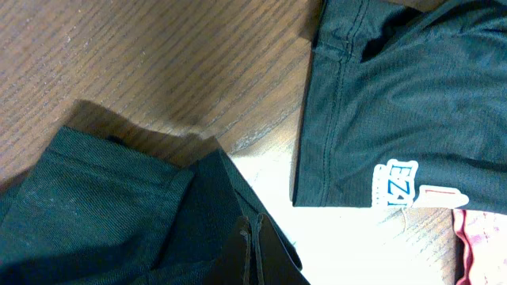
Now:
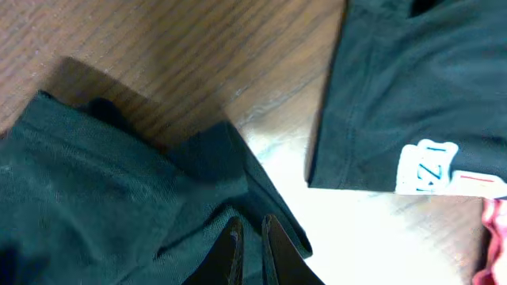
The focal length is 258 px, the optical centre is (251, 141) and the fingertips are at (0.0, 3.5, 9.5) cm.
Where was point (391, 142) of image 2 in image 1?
[363, 162]
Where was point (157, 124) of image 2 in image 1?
[160, 156]
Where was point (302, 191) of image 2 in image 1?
[288, 209]
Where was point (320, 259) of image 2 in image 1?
[310, 272]
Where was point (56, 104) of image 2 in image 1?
[74, 132]
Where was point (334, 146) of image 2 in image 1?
[313, 169]
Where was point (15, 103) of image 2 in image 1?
[40, 143]
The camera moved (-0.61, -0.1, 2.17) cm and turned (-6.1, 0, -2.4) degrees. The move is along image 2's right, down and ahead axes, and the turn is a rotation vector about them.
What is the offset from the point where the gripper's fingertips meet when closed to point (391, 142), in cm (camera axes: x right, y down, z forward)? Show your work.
In image 1: (363, 162)
Lens distortion: small
Corrected for the turn = (363, 162) rotated by (6.1, 0, 2.4) degrees = (362, 139)
Disparity in x = 362 - 391 = -29 px
Pixels from centre = 362 - 251 = 111 px
Depth = (focal length * move right - pixels from centre * move ahead) / disparity = (258 * (-0.61) - 111 * 2.17) / (-29) = (-157.38 - 240.87) / (-29) = -398.25 / (-29) = 13.7 cm
Right of the camera = (x - centre x) * depth / focal length = (391 - 251) * 13.7 / 258 = 7.4 cm
Down from the camera = (y - centre y) * depth / focal length = (142 - 141) * 13.7 / 258 = 0.1 cm
From the fingertips = (right, down, depth) - fingertips = (7.4, 0.1, 13.7) - (0.0, 3.5, 9.5) = (7.4, -3.4, 4.2) cm
Is that point where the fingertips would close? no
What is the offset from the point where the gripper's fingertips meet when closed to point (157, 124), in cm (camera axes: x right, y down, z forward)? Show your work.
In image 1: (160, 156)
Lens distortion: small
Corrected for the turn = (160, 156) rotated by (6.1, 0, 2.4) degrees = (160, 125)
Disparity in x = 160 - 157 = 3 px, too small to triangulate
Depth ~ 13.2 cm
Right of the camera = (x - centre x) * depth / focal length = (157 - 251) * 13.2 / 258 = -4.8 cm
Down from the camera = (y - centre y) * depth / focal length = (124 - 141) * 13.2 / 258 = -0.9 cm
From the fingertips = (right, down, depth) - fingertips = (-4.8, -0.9, 13.2) - (0.0, 3.5, 9.5) = (-4.8, -4.4, 3.7) cm
Is that point where the fingertips would close? no
